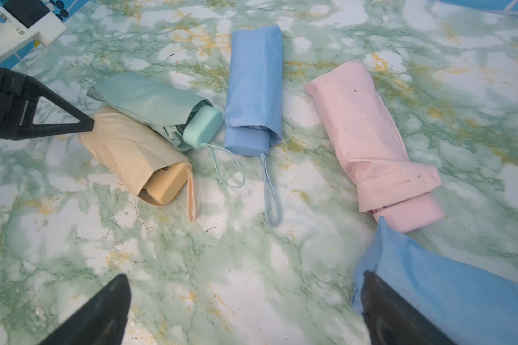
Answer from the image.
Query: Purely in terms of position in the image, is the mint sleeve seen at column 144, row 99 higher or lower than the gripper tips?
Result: higher
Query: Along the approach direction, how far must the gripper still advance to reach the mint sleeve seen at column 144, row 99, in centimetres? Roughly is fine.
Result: about 23 centimetres
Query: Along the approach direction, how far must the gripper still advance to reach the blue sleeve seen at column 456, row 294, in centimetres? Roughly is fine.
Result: about 5 centimetres
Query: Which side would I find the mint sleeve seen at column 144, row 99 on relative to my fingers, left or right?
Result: left
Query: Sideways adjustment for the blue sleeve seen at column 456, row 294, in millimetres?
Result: right: 150 millimetres
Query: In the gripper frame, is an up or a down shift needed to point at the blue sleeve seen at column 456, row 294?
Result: down
